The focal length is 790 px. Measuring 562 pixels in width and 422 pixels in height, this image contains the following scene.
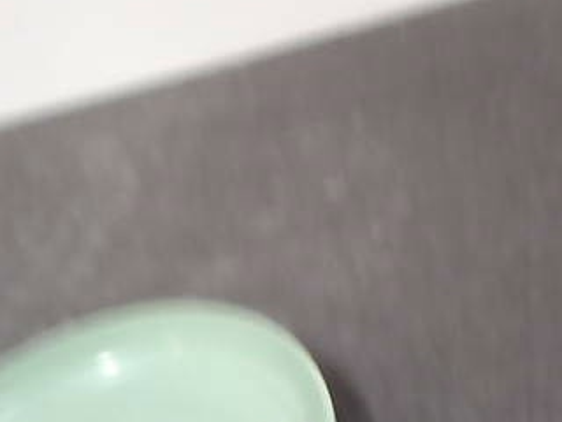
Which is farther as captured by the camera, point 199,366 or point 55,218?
point 55,218

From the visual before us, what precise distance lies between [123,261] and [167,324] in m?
0.12

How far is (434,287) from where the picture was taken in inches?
14.21

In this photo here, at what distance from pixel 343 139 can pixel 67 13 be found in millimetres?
317

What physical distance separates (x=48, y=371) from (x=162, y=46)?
417 millimetres

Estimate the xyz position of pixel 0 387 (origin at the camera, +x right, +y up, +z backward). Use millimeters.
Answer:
(-129, -81, -360)

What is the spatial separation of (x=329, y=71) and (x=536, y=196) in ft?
0.90

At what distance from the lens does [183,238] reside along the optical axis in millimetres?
474

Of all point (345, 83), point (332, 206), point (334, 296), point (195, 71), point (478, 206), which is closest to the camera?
point (334, 296)

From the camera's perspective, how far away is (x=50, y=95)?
746mm

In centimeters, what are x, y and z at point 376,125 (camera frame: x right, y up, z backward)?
(6.4, 5.6, -53.0)

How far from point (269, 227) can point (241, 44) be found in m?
0.31

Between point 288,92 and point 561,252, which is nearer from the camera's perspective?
point 561,252

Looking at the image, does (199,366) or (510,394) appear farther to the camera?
(199,366)

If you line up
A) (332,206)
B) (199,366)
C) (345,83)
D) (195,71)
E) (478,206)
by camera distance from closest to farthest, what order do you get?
1. (199,366)
2. (478,206)
3. (332,206)
4. (345,83)
5. (195,71)

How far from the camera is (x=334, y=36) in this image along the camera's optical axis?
0.71 meters

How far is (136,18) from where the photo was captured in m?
0.71

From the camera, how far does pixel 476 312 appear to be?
0.34 metres

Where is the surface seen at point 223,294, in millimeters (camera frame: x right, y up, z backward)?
(-30, -43, -409)

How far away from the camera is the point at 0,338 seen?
0.44 meters

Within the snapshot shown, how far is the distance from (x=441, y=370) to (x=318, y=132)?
26.3 cm

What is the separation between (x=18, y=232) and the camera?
547mm

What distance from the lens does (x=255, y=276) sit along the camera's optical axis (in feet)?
1.36
